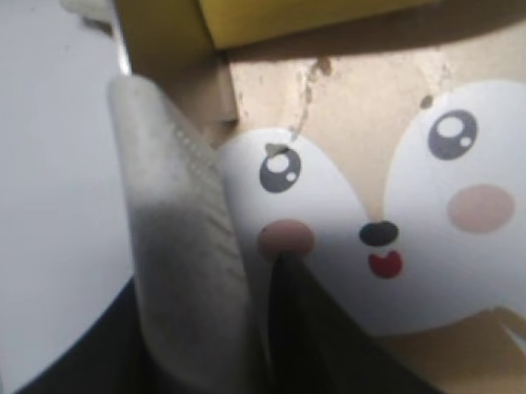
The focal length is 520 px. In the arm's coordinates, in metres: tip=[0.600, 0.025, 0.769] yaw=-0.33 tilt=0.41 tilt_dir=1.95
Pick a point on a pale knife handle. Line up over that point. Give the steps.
Pale knife handle: pixel (189, 275)
Where the gripper would land: (223, 301)
Error right in the picture ≈ 0.005 m (measured parallel to the ground, though from here the point appears left of the landing spot)
Error up in the picture ≈ 0.017 m
Picture right, in the arm's axes = (cos(yaw), sin(yaw)) = (cos(-0.33), sin(-0.33)) = (0.946, -0.324)
Picture up, in the arm's axes = (-sin(yaw), cos(yaw)) = (0.324, 0.946)
Move = error right × picture right + error up × picture up = 0.005 × (0.946, -0.324) + 0.017 × (0.324, 0.946) = (0.010, 0.014) m
Target = tip + move = (0.600, 0.025) + (0.010, 0.014) = (0.610, 0.039) m
Length of the move = √(0.010² + 0.014²) = 0.017 m
Already lined up (within 0.02 m)? 0.017 < 0.02, so yes
